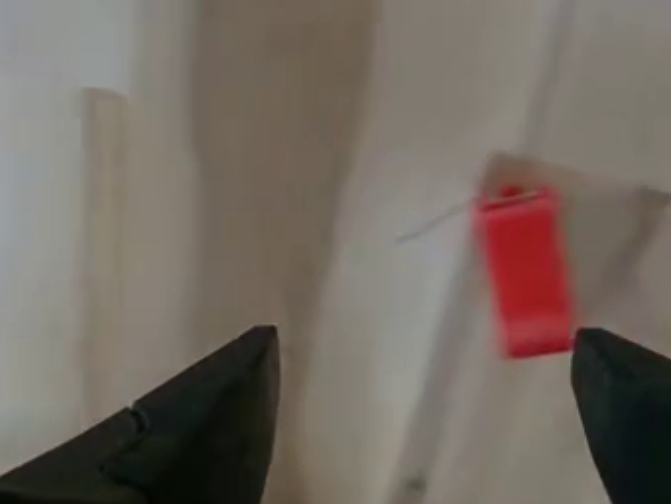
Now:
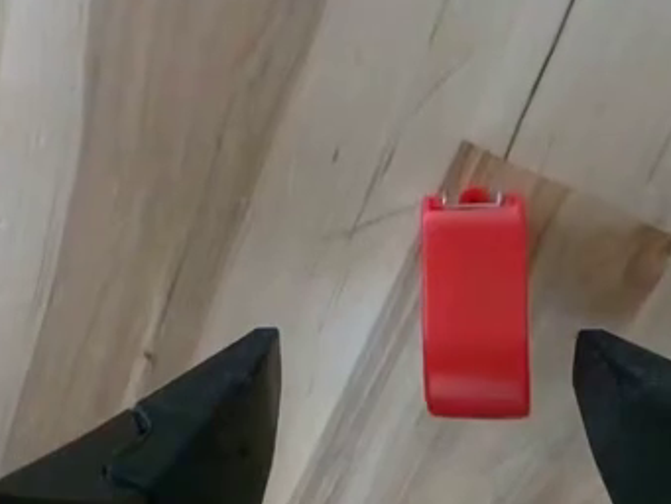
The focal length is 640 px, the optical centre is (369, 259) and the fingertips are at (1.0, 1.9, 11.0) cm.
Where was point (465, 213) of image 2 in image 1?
[505, 210]
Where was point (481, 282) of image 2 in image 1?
[531, 260]
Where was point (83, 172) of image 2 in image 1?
[206, 220]
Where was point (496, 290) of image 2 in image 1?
[543, 264]
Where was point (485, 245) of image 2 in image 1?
[523, 230]
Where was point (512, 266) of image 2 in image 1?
[552, 245]
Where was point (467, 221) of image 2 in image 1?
[507, 216]
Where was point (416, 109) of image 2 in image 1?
[453, 133]
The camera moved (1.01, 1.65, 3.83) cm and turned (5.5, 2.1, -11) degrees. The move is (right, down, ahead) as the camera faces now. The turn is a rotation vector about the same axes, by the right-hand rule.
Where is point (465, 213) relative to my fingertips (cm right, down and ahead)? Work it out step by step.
Match in image 1: (505, 210)
Lens distortion: small
Corrected for the turn = (505, 210) rotated by (-5.5, -2.1, 11) degrees = (482, 296)
Disparity in y = 296 − 213 = 83 px
Pixels from centre = 296 − 259 = 37 px
Depth = (focal length × move down − pixels from centre × move ahead) / disparity = (640 × 1.65 − 37 × 3.83) / 83 = (1056 − 141.71) / 83 = 914.29 / 83 = 11.0 cm
Right of the camera = (x − centre x) × depth / focal length = (465 − 369) × 11.0 / 640 = 1.6 cm
Down from the camera = (y − centre y) × depth / focal length = (213 − 259) × 11.0 / 640 = -0.8 cm
Offset = (right, down, depth) − fingertips = (1.6, -0.8, 11.0) − (1.0, 1.9, 11.0) = (0.6, -2.7, 0.0) cm
Would closing now pinch that exact spot? no
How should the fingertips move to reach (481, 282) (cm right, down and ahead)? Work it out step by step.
Match in image 1: (531, 260)
Lens distortion: small
Corrected for the turn = (531, 260) rotated by (-5.5, -2.1, 11) degrees = (498, 350)
Disparity in y = 350 − 282 = 68 px
Pixels from centre = 350 − 259 = 91 px
Depth = (focal length × move down − pixels from centre × move ahead) / disparity = (640 × 1.65 − 91 × 3.83) / 68 = (1056 − 348.53) / 68 = 707.47 / 68 = 10.4 cm
Right of the camera = (x − centre x) × depth / focal length = (481 − 369) × 10.4 / 640 = 1.8 cm
Down from the camera = (y − centre y) × depth / focal length = (282 − 259) × 10.4 / 640 = 0.4 cm
Offset = (right, down, depth) − fingertips = (1.8, 0.4, 10.4) − (1.0, 1.9, 11.0) = (0.8, -1.5, -0.6) cm
Would closing now pinch that exact spot? maybe
